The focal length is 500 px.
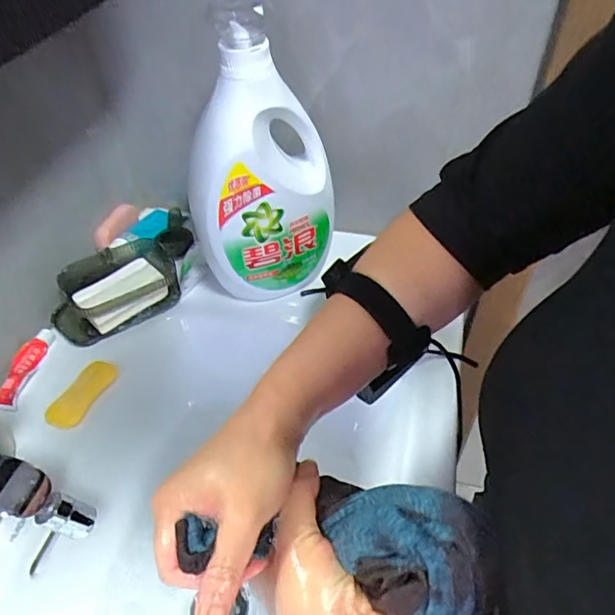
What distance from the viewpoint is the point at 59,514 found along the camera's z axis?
409 millimetres

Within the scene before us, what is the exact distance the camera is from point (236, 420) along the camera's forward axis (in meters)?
0.314

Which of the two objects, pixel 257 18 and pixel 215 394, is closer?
pixel 257 18

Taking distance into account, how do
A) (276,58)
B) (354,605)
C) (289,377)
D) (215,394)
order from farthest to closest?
(215,394), (276,58), (289,377), (354,605)

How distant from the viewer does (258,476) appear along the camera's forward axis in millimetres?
287

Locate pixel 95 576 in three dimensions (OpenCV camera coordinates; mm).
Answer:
(-220, 280, 522)

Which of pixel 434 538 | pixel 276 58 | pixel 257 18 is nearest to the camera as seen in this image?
pixel 434 538

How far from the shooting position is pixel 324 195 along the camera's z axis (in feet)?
1.967

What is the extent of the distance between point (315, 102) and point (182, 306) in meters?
0.315

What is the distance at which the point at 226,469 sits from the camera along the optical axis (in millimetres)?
292

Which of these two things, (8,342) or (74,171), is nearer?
(8,342)

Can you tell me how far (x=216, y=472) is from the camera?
29.2 centimetres

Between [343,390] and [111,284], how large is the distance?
1.350 feet

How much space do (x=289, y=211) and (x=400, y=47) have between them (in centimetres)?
27.7

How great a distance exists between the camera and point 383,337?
33.8cm

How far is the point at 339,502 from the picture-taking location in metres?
0.314

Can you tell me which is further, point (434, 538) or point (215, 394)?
point (215, 394)

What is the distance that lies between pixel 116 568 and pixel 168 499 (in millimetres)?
320

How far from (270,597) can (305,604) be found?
0.101 ft

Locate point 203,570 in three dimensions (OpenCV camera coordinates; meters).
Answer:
(-0.058, 0.147, 0.278)

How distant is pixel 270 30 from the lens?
486 mm

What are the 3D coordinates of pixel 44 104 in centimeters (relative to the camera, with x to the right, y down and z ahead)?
(-31.4, -24.3, 60.8)

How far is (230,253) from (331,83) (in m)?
0.246
